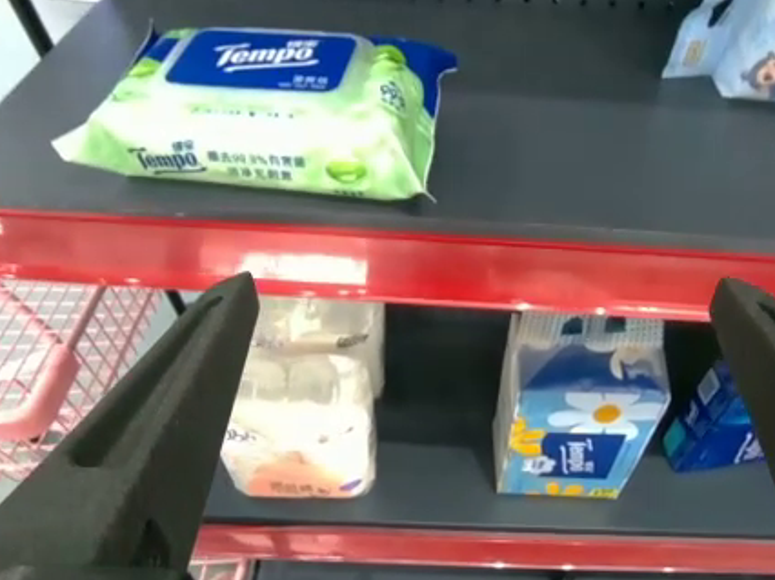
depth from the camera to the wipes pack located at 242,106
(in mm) 301 mm
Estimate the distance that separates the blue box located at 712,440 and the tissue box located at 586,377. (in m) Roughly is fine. 0.22 m
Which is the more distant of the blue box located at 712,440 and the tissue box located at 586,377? the blue box
